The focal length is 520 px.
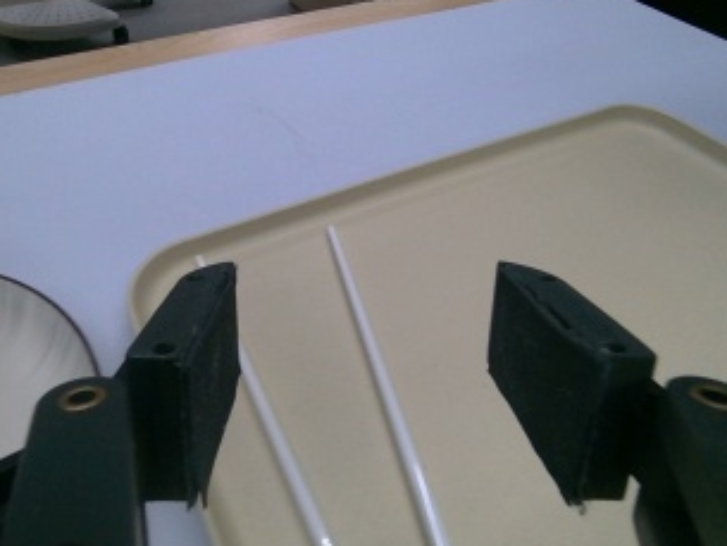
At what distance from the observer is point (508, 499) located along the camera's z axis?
0.635 ft

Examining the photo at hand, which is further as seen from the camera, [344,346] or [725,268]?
[725,268]

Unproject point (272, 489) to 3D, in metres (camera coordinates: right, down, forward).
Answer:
(-0.033, 0.078, 0.184)

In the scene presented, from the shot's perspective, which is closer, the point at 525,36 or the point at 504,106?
the point at 504,106

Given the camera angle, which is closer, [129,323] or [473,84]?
[129,323]

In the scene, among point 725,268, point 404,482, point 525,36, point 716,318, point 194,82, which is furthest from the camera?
point 525,36

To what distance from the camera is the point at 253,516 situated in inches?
6.98

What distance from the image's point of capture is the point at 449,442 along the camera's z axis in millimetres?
205

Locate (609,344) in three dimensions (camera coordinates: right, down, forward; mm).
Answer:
(34, 10, 76)

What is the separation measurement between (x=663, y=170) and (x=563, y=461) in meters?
0.325

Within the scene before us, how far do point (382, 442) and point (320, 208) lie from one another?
133 millimetres

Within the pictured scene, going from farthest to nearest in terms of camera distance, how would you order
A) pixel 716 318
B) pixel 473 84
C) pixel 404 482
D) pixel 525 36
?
1. pixel 525 36
2. pixel 473 84
3. pixel 716 318
4. pixel 404 482

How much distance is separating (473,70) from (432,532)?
1.167ft

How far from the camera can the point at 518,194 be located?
31.7 cm

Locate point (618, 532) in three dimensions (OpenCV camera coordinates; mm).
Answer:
(89, 92, 191)

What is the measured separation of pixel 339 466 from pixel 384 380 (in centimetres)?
4.2

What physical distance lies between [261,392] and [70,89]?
0.954ft

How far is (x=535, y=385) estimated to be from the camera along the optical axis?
8.9 centimetres

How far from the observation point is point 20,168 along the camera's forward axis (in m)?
0.291

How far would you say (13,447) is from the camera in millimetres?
178

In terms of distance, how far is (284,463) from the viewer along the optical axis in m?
0.191

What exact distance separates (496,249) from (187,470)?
235 mm

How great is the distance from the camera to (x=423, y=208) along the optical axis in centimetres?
30.0
